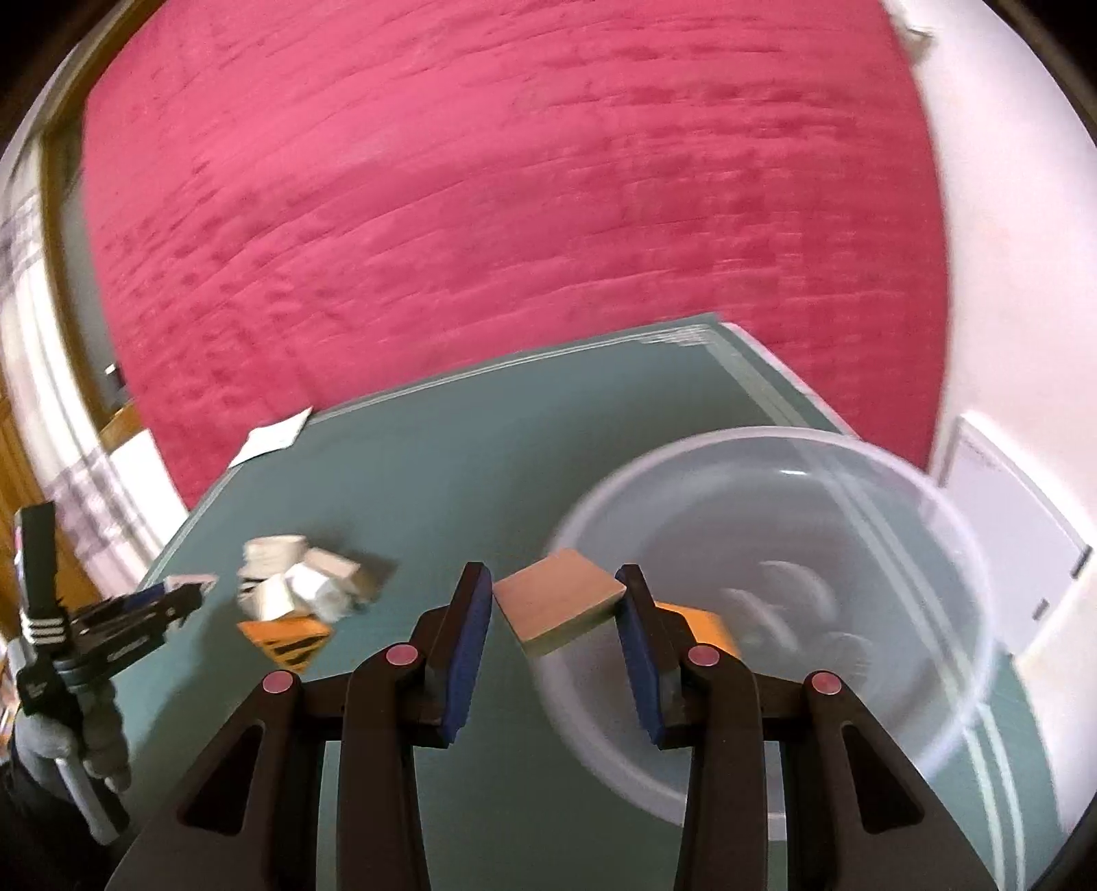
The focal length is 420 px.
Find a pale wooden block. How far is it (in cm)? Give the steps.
Position in the image: (557, 598)
Endpoints: (510, 624), (603, 571)
Apparent size = sqrt((603 - 510)^2 + (624 - 571)^2) = 107 px
Real size: about 2.9 cm
Depth = focal length * real size / apparent size = 420 * 2.9 / 107 = 11.4 cm
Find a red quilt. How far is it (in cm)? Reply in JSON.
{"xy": [336, 202], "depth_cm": 46.2}
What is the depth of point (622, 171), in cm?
43.9
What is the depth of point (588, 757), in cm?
11.8
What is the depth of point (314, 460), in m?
0.471
